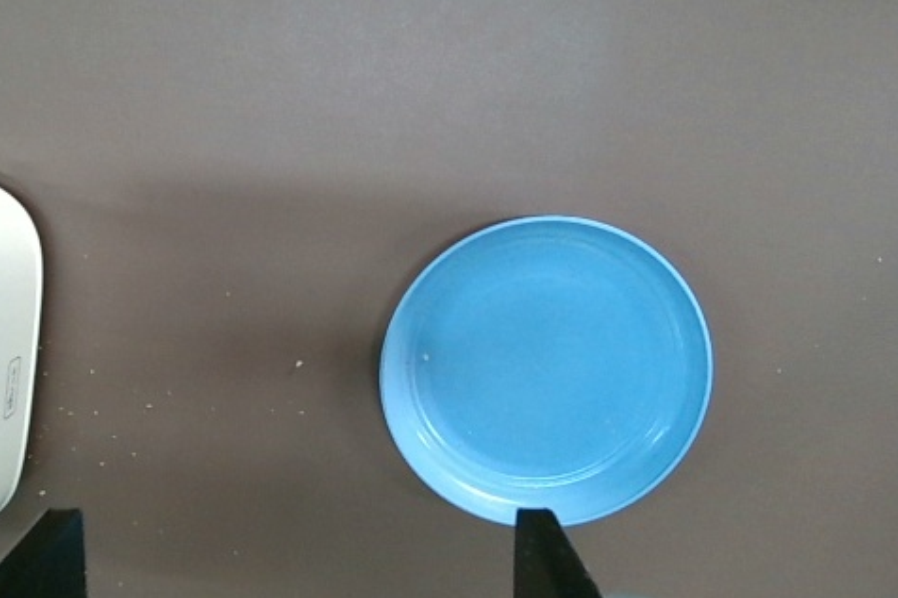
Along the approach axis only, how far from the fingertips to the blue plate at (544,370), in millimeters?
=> 293
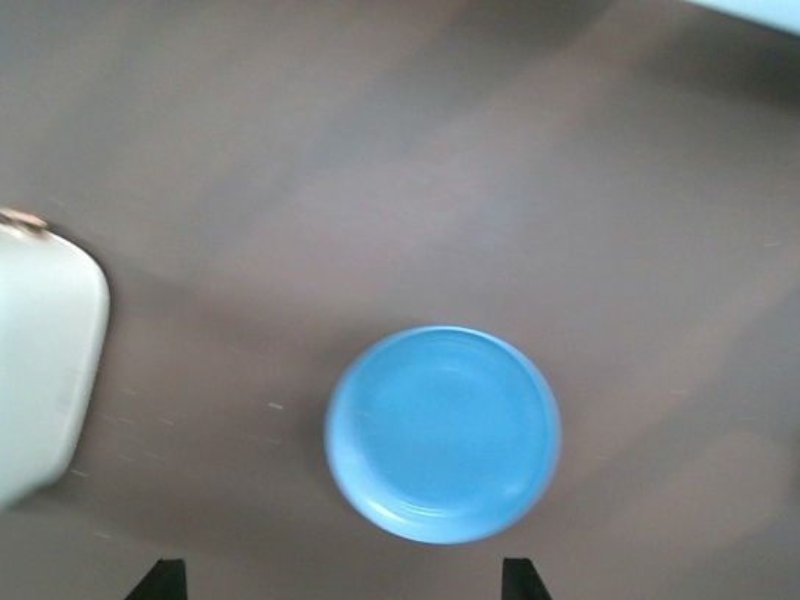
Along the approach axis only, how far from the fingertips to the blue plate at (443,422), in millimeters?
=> 351
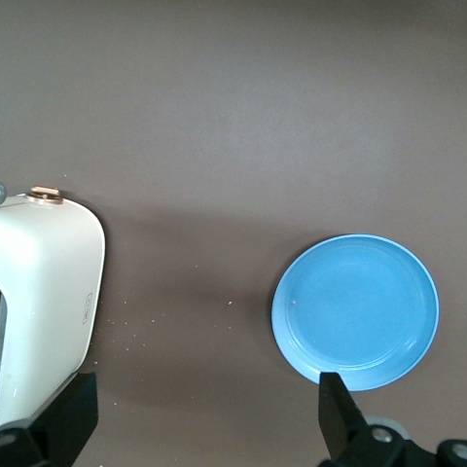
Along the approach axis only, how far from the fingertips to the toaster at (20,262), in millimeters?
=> 151
